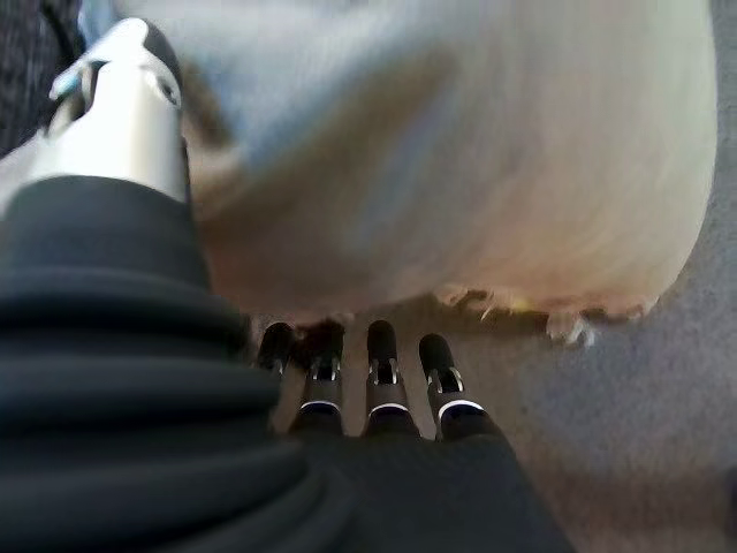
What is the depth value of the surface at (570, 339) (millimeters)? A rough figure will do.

338 millimetres.

